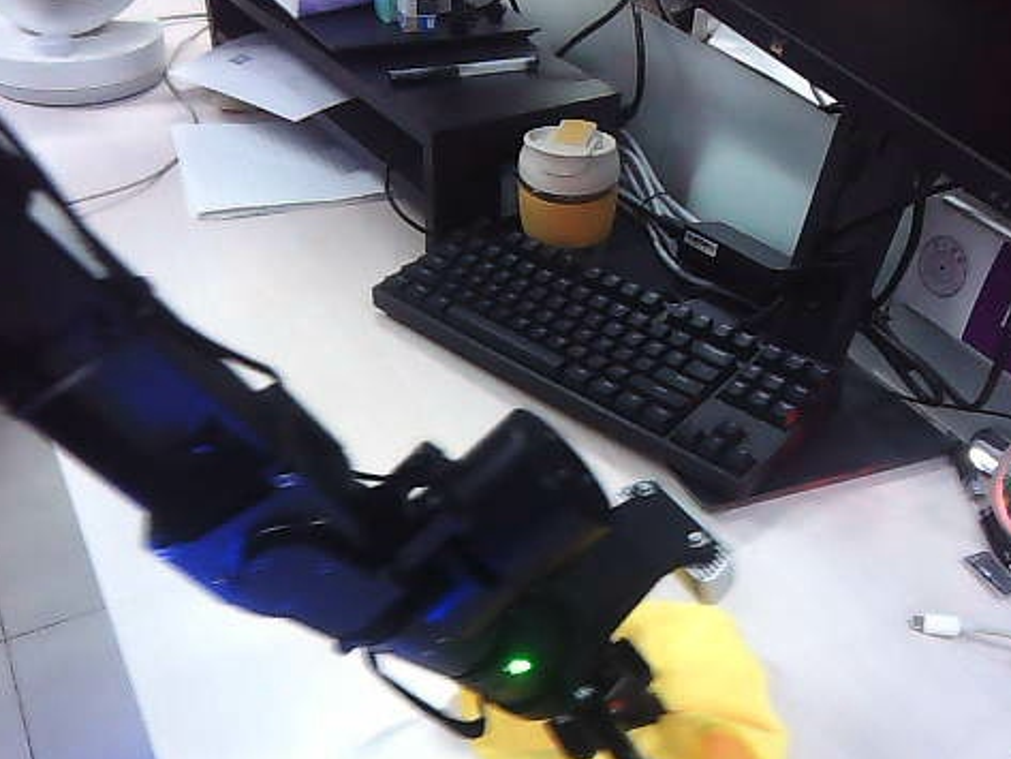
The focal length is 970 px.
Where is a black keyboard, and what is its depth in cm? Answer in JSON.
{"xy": [689, 388], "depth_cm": 69.5}
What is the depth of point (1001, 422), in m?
0.699
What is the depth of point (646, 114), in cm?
97.0
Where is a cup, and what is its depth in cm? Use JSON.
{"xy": [569, 159], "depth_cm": 79.0}
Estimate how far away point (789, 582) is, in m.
0.626
